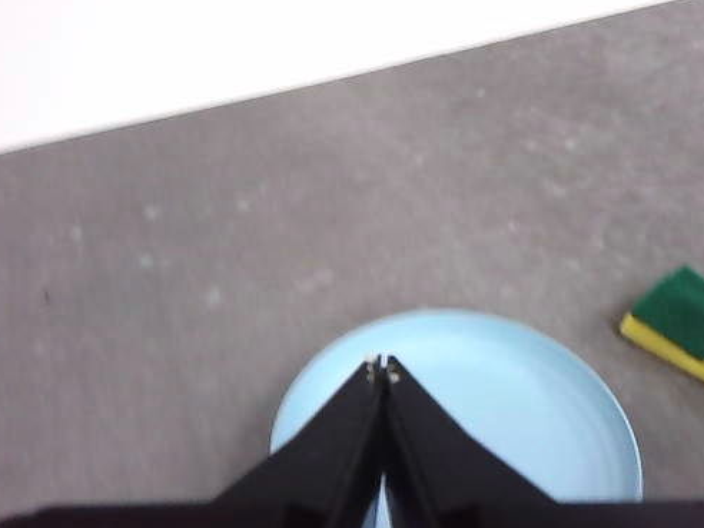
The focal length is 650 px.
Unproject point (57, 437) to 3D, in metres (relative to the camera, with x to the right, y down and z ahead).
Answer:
(-0.182, 0.107, 0.418)

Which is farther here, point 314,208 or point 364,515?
point 314,208

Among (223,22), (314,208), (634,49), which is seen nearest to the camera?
(314,208)

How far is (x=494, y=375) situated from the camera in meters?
0.425

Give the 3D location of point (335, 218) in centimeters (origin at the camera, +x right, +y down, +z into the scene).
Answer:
(-1.5, -4.1, 58.5)

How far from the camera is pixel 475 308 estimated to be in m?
0.485

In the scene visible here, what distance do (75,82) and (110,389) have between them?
389mm

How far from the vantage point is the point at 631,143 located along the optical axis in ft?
2.165

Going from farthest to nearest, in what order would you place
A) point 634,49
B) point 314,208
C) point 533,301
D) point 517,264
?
point 634,49 > point 314,208 > point 517,264 > point 533,301

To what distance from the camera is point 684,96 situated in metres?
0.739

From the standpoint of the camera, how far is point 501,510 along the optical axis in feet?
0.187

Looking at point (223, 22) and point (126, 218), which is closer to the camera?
point (126, 218)

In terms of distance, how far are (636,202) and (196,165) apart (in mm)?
429

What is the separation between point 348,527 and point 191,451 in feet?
1.101

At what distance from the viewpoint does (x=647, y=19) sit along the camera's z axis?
93.8 centimetres

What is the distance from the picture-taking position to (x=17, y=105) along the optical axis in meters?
0.679

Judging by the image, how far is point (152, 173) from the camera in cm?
66.1

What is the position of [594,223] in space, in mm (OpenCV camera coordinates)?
(211, -35, 558)

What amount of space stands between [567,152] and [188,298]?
0.400 metres

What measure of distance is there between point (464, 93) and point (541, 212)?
25.7 cm

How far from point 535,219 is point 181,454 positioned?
34.9 centimetres

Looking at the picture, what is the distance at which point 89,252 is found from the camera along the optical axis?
0.565 metres

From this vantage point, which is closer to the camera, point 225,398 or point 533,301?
point 225,398
